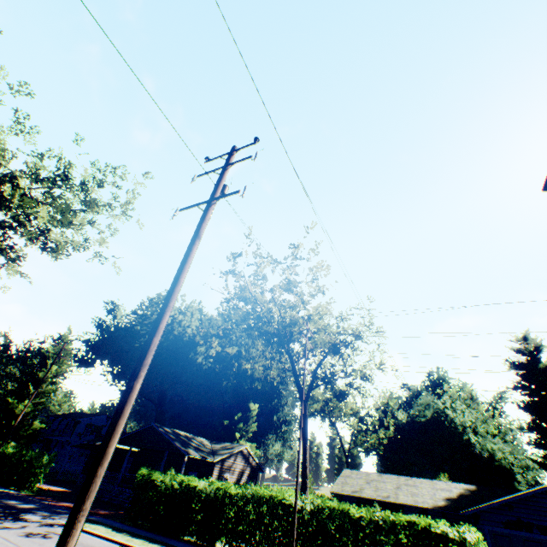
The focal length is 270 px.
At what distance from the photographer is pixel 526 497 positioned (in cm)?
1777

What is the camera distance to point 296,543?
533 inches

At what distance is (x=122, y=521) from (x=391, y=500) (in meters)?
20.8

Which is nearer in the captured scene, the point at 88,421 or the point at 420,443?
the point at 420,443

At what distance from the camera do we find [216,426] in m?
53.6

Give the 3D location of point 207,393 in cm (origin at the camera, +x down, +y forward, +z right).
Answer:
(2224, 5066, -1227)

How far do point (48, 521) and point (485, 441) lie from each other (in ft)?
185

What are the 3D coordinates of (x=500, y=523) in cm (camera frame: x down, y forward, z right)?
(1605, 1756, 1457)

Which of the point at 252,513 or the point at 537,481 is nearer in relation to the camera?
the point at 252,513

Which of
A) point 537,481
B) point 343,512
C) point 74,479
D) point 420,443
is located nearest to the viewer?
point 343,512

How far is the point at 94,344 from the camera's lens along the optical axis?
62.0m

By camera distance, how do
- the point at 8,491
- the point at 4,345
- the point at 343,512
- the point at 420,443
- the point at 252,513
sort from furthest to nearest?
the point at 4,345 → the point at 420,443 → the point at 8,491 → the point at 252,513 → the point at 343,512

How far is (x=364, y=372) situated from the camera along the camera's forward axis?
3566 centimetres

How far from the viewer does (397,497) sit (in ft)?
77.3

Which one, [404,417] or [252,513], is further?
[404,417]

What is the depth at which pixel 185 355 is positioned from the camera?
52.7 metres

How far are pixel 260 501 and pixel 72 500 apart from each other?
19.0 m

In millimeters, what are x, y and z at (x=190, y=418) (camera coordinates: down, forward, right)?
(29133, 55000, -16758)

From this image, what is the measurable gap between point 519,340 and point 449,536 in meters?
37.5

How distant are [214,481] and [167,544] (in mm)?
3452

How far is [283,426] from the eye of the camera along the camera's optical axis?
209ft

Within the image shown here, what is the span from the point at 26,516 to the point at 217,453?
18021 millimetres

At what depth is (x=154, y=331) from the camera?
5129mm
